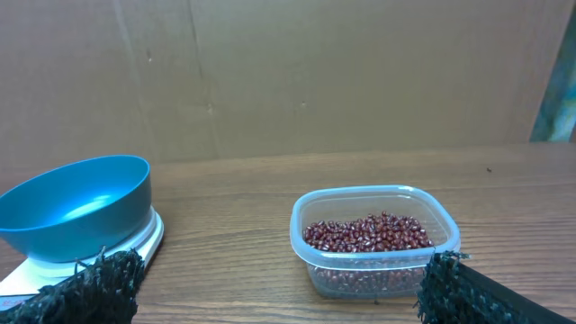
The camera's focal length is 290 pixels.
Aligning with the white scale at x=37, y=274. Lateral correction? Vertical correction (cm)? Needs 27.8 cm left and 17.8 cm down to point at the white scale.
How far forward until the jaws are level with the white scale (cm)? 16.8 cm from the fingertips.
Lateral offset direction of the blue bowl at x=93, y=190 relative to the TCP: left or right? That's left.
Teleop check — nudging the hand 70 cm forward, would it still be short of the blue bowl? no
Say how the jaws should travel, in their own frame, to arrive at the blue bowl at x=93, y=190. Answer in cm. In the gripper's own frame, the offset from the fingertips to the blue bowl at x=93, y=190 is 28.0 cm left, 14.2 cm down and 28.9 cm forward.
